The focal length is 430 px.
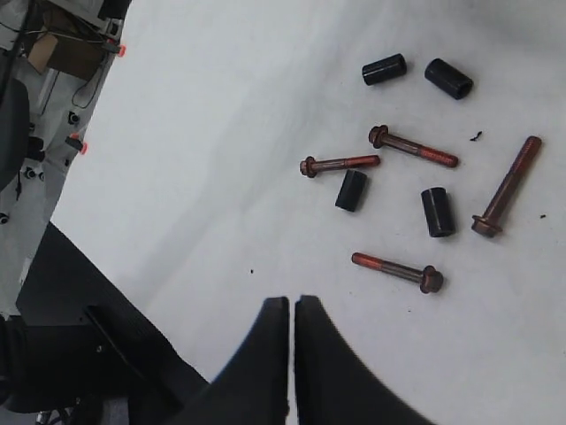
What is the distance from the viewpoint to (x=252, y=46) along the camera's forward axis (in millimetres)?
492

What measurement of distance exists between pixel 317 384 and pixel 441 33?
1.126ft

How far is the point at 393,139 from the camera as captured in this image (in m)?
0.349

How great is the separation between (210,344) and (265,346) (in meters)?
0.379

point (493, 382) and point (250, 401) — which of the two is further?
point (493, 382)

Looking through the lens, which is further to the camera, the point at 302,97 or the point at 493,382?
the point at 302,97

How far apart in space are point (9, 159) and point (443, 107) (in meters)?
1.785

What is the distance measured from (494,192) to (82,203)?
0.574 metres

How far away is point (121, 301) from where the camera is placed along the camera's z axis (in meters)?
0.545

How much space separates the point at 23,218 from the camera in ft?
7.410

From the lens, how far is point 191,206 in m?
0.501

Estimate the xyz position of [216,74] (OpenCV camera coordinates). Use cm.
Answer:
(-9.0, -14.3, 52.3)

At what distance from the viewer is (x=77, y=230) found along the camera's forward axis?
2.123 feet

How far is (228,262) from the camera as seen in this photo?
447mm

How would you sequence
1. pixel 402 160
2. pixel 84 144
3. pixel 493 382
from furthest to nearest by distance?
pixel 84 144 → pixel 402 160 → pixel 493 382

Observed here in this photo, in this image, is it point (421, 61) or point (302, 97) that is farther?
point (302, 97)

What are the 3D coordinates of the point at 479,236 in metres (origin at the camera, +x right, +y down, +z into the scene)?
(0.132, 0.030, 0.305)

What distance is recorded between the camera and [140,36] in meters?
0.649

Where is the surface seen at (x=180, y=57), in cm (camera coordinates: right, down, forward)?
(-14.5, -18.0, 57.4)

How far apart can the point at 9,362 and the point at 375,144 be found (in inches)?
16.83

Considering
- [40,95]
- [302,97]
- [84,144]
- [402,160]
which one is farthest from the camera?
[40,95]

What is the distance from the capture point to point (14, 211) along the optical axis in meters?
2.337

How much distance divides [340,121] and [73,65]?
2195mm
